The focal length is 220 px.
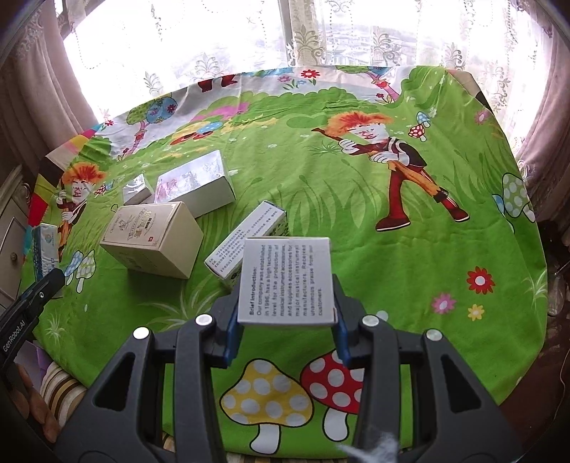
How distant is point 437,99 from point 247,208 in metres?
0.343

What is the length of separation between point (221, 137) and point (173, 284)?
265 mm

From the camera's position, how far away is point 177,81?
45.7 centimetres

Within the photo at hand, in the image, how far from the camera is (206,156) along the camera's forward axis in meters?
0.242

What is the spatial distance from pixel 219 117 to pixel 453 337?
0.508m

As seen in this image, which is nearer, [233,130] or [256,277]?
[256,277]

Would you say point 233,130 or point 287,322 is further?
point 233,130

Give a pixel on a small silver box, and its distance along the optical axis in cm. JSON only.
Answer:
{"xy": [135, 189], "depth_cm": 23.2}

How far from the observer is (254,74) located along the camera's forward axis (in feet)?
1.473

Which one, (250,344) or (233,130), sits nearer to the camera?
(250,344)

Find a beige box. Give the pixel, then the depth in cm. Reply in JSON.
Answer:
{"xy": [151, 242], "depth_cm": 14.8}

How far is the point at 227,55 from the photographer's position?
43.8cm

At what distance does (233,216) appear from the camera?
22.2 cm

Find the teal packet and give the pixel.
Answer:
(43, 251)

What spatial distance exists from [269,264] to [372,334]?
52 millimetres

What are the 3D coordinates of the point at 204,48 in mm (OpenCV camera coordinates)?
(-219, -451, 410)

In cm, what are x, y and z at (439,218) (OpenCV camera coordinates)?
(15.4, -0.3, 18.7)

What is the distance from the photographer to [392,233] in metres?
0.185

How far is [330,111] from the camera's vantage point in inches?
14.02

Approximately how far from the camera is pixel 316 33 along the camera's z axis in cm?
37.5

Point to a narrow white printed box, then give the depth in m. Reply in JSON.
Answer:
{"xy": [236, 243], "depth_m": 0.160}
